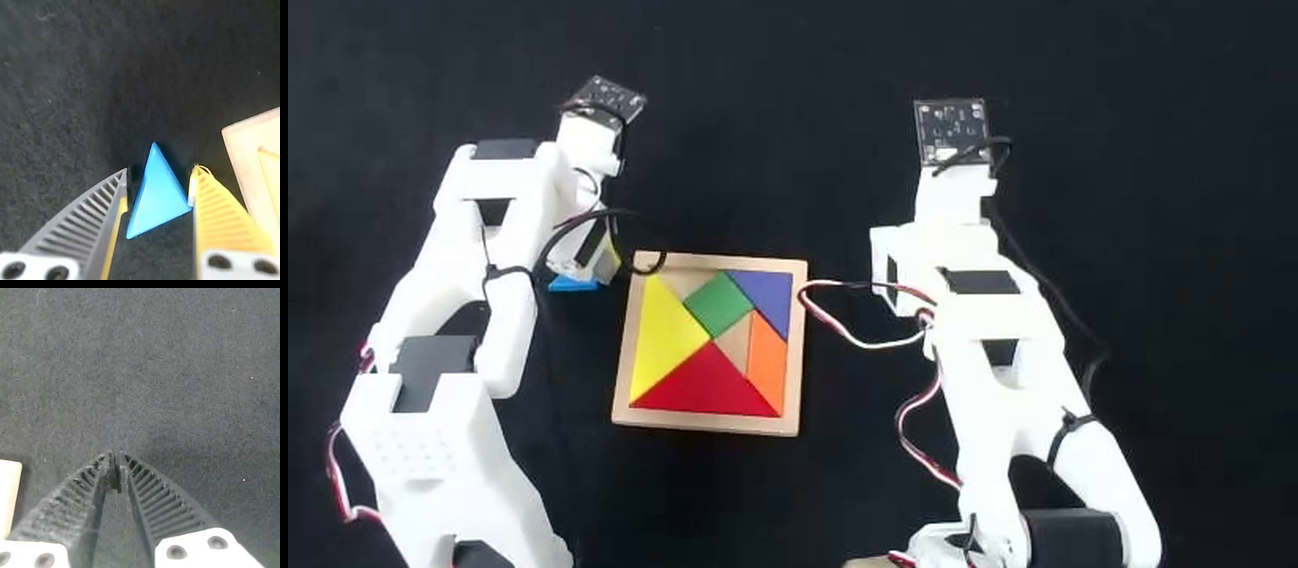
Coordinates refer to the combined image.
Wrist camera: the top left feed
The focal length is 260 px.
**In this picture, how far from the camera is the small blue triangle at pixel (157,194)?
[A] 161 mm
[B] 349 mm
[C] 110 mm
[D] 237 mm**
[C]

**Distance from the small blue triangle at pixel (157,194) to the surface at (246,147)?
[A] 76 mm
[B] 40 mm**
[B]

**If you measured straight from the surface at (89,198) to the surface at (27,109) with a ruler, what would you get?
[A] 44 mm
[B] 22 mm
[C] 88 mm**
[A]

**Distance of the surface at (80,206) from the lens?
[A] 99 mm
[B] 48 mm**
[A]

